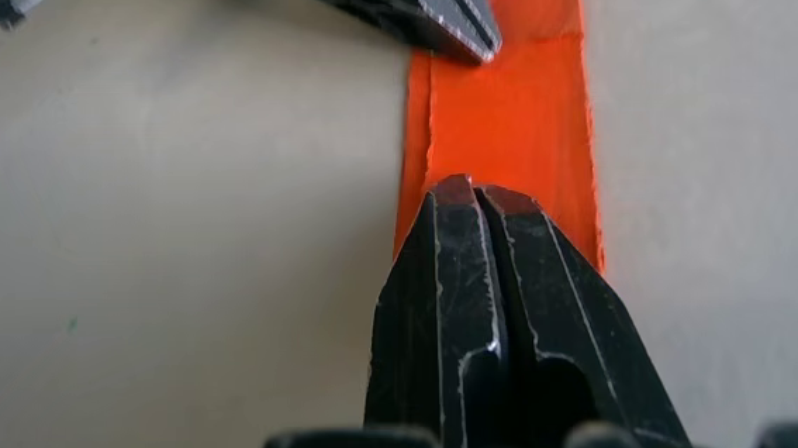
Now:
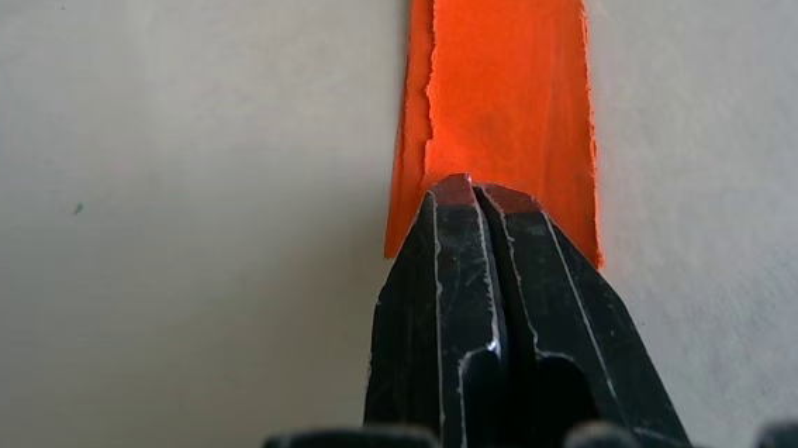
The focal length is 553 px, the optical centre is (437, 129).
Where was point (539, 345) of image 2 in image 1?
on the gripper
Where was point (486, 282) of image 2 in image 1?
on the gripper
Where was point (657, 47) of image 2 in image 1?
[664, 135]
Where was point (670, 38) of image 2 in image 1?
[677, 126]
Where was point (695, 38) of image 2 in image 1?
[703, 126]
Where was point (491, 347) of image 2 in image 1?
on the gripper
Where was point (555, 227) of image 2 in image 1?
on the gripper
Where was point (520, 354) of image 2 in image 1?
on the gripper
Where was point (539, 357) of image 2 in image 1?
on the gripper
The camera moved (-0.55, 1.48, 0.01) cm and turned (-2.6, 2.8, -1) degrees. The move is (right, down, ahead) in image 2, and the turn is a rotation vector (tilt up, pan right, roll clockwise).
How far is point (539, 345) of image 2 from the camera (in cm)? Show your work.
Same point in image 1: it moves with the camera, so can't triangulate
Depth by eye ≈ 5.8 cm
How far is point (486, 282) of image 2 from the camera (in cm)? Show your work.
Same point in image 1: it moves with the camera, so can't triangulate
Depth by eye ≈ 6.6 cm
